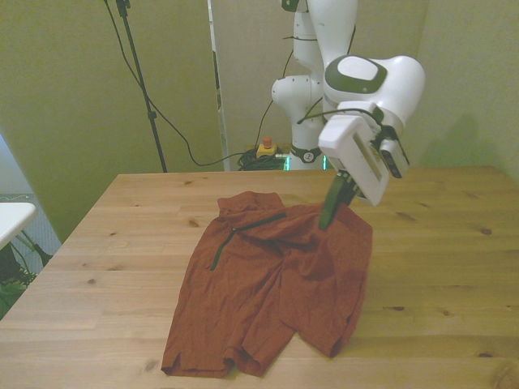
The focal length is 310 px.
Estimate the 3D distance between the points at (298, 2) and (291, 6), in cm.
2.3
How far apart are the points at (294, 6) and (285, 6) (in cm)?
2.7
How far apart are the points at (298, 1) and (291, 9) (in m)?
0.034
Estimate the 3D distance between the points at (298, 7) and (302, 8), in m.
0.014
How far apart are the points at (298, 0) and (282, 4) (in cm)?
4.6
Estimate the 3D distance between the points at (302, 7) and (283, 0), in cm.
5.4
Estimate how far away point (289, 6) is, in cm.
82.0
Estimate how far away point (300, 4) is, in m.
0.811
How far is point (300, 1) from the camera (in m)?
0.801
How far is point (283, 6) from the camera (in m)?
0.826
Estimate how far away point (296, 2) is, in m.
0.803
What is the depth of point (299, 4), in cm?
81.0
